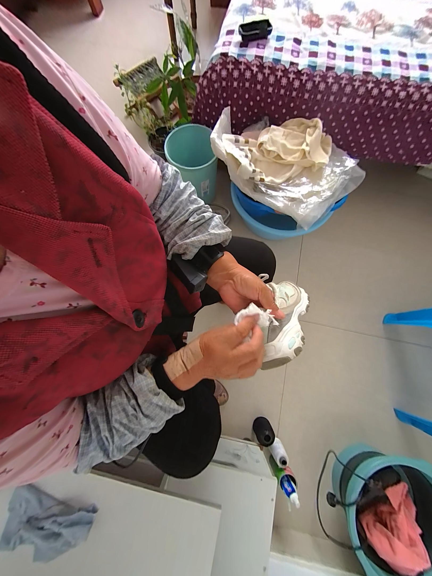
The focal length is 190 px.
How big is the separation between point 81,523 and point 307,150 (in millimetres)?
1168

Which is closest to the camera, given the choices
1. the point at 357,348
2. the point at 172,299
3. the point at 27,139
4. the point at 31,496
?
the point at 27,139

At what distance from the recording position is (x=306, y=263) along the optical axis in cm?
95.9

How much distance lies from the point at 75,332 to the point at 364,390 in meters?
1.144

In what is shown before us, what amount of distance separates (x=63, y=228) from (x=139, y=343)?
0.177 metres

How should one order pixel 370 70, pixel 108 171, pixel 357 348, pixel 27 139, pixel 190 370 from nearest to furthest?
pixel 27 139 < pixel 108 171 < pixel 190 370 < pixel 370 70 < pixel 357 348

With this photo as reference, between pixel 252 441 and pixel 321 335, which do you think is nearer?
pixel 252 441

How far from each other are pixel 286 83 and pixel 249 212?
16.33 inches

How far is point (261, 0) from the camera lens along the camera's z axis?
0.665 meters

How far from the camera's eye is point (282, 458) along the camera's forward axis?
0.677 metres

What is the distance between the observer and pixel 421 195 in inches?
39.31

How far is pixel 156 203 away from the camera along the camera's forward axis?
11.48 inches

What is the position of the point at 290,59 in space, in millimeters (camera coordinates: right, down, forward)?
(248, -755, 622)

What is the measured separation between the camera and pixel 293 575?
0.614m

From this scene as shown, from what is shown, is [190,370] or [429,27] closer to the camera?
[190,370]

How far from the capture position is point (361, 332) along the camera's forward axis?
835 mm

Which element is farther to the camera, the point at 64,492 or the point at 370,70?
the point at 370,70

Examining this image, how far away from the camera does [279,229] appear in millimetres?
797

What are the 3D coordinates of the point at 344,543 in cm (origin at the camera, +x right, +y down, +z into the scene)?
(40.6, 81.0, 59.6)

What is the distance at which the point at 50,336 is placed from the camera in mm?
174

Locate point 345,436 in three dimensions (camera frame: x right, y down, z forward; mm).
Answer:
(565, 647, 820)

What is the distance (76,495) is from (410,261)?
1559 millimetres

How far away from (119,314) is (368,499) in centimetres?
111.1
